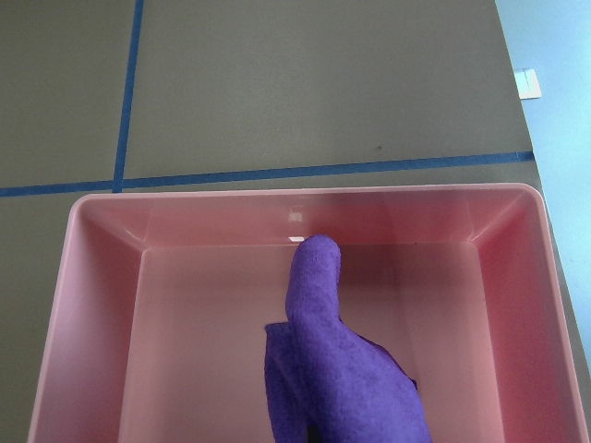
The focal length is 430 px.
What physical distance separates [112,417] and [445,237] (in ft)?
1.02

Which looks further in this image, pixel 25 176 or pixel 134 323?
pixel 25 176

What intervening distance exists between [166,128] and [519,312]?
0.36m

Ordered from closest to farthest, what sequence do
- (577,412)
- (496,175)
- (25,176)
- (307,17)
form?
(577,412) < (496,175) < (25,176) < (307,17)

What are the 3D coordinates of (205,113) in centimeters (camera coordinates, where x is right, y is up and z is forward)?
(-9.5, 11.1, 44.7)

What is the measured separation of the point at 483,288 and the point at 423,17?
0.30 meters

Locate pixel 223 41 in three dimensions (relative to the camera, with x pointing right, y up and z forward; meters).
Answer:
(-0.081, 0.199, 0.477)

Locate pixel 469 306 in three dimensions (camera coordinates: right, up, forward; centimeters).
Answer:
(14.5, -7.3, 35.9)

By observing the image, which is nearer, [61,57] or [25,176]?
[25,176]

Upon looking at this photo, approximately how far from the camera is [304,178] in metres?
0.41

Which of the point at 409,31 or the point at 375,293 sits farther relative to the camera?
the point at 409,31

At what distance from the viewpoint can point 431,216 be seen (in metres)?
0.33

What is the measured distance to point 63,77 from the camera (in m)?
0.48

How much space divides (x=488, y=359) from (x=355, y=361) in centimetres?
21.4

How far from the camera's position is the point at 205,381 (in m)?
0.35

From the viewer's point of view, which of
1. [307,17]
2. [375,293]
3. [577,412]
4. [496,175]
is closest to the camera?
[577,412]

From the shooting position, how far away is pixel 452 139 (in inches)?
16.33

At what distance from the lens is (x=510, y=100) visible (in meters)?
0.42

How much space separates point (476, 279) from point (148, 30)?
0.44 m

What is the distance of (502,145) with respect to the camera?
409mm

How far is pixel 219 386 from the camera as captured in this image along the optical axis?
13.90 inches

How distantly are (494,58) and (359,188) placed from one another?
0.865 ft

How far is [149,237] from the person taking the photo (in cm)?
37.8
